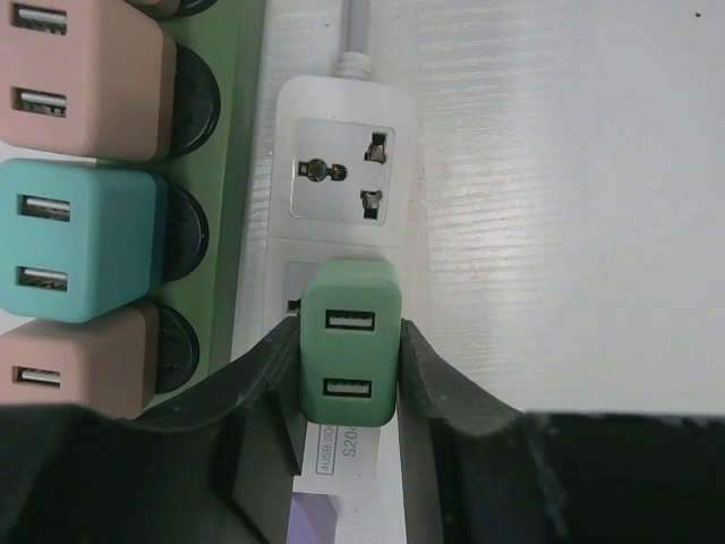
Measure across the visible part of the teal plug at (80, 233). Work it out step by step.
True size ≈ 4.0 cm
Edges: (74, 322), (85, 164)
Size in the image = √((85 − 74)² + (322 − 164)²) = 158 px
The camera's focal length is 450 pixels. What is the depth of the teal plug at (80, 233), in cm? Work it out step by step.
Depth = focal length × true size ÷ size in the image = 450 × 4.0 ÷ 158 = 11.4 cm
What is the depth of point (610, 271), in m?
0.193
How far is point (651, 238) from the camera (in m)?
0.191
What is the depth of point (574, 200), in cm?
18.6
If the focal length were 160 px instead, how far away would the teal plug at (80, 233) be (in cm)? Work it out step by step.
Depth = focal length × true size ÷ size in the image = 160 × 4.0 ÷ 158 = 4.1 cm
